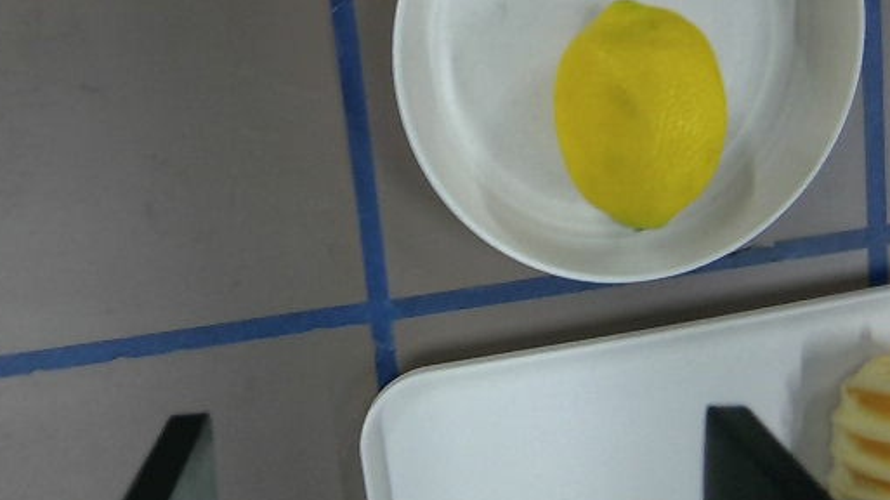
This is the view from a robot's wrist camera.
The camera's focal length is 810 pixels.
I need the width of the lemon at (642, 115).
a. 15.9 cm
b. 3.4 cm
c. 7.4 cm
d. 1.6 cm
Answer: c
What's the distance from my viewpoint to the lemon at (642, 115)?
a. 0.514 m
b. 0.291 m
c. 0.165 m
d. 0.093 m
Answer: b
